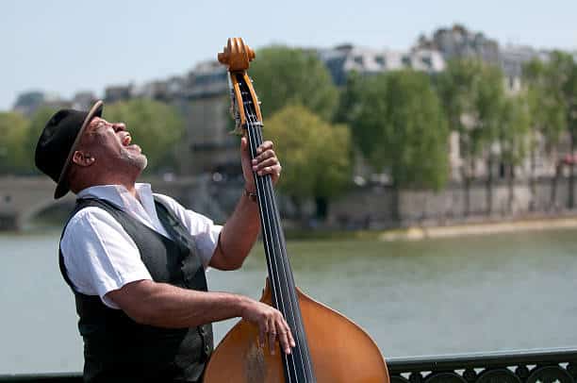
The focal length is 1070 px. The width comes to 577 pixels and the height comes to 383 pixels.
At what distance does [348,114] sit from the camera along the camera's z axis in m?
39.5

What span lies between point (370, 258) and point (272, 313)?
25.9m

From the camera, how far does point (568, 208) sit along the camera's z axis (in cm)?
4378

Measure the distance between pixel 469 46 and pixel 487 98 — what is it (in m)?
14.8

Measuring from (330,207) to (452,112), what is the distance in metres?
6.08

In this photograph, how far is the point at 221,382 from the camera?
2186 mm

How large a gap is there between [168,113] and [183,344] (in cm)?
5291

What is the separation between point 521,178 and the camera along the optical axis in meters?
45.0

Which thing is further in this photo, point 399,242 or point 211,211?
point 211,211

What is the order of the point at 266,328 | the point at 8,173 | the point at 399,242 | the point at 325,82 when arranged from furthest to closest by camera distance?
the point at 8,173 → the point at 325,82 → the point at 399,242 → the point at 266,328

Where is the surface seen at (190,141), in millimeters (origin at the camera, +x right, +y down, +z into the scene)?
(-5303, -2741, 58219)

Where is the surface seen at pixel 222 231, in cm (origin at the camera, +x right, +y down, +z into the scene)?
(-16, 10, 256)

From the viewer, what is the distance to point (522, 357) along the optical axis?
2.77m

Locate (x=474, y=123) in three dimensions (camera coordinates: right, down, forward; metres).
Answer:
(7.27, -2.67, 41.81)

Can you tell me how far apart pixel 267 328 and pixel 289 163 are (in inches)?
1340

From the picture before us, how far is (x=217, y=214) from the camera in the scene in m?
44.9

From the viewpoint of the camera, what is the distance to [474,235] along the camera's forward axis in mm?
37375

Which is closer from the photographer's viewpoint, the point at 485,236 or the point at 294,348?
the point at 294,348

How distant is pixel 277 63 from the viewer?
40156 mm

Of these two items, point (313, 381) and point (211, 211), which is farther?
point (211, 211)

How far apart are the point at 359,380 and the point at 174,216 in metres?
0.60

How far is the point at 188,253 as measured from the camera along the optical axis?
2.41 metres

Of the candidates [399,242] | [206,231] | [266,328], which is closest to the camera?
[266,328]
